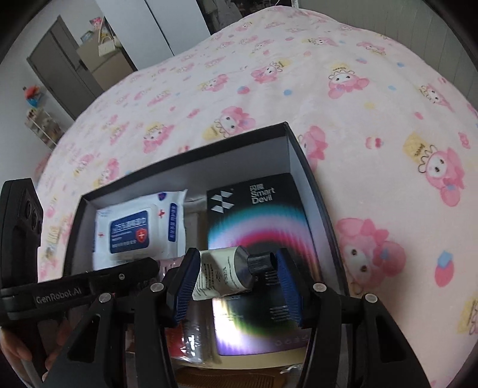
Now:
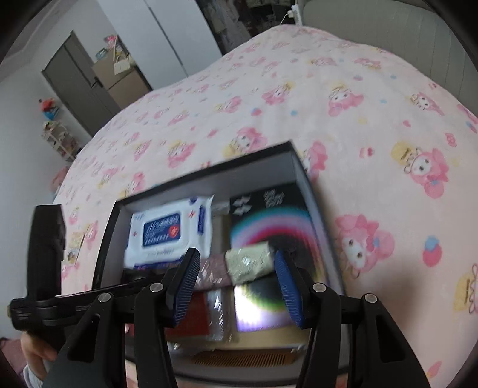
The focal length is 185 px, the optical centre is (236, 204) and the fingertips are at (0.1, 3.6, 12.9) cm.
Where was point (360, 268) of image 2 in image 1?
[364, 283]
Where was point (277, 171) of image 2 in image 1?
[267, 160]
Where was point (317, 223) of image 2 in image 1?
[315, 224]
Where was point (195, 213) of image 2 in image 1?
[166, 212]
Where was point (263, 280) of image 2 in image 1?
[245, 297]
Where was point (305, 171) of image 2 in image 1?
[303, 158]
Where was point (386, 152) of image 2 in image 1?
[397, 145]
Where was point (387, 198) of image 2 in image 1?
[398, 200]
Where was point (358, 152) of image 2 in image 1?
[365, 141]
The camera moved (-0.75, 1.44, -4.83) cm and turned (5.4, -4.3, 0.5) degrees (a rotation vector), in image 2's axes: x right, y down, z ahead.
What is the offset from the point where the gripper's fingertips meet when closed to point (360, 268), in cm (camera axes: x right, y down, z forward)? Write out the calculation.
In image 1: (364, 283)
Lens distortion: too large to triangulate
Depth ~ 16.4 cm
Right of the camera ~ 14.0 cm
Down from the camera ~ 7.2 cm
Offset = (right, down, depth) - fingertips = (14.0, 7.2, 16.4) - (0.1, 3.6, 12.9) = (13.9, 3.6, 3.5) cm
Between the fingers? no
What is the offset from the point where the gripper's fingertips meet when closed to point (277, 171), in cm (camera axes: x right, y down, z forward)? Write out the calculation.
In image 1: (267, 160)
Lens distortion: small
Without the rotation = (267, 160) rotated by (-5.4, 4.3, -0.5) degrees = (280, 177)
Disparity in y = 177 - 171 = 6 px, too small to triangulate
Depth ~ 23.9 cm
Right of the camera ~ 5.5 cm
Down from the camera ~ -4.4 cm
Offset = (right, down, depth) - fingertips = (5.5, -4.4, 23.9) - (0.1, 3.6, 12.9) = (5.4, -8.0, 11.0) cm
Between the fingers? no
